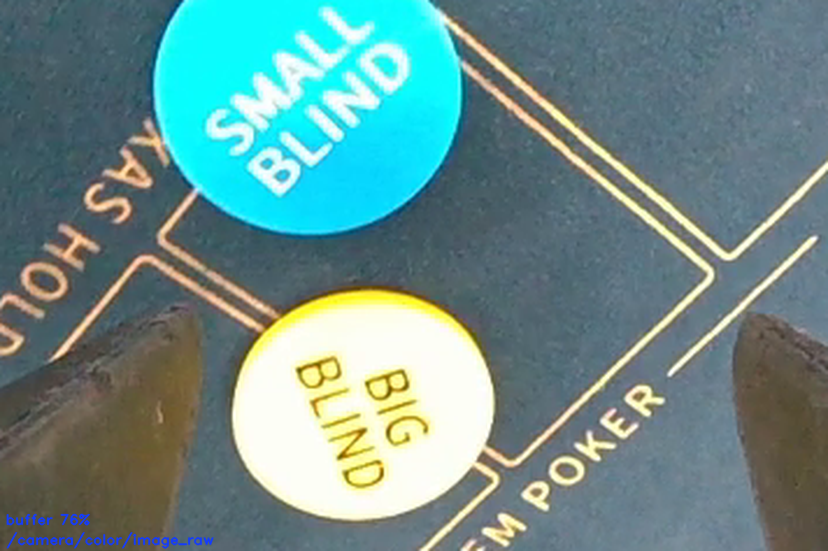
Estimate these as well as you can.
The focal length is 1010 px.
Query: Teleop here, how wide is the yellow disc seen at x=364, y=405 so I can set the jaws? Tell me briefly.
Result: Just about 50 millimeters.
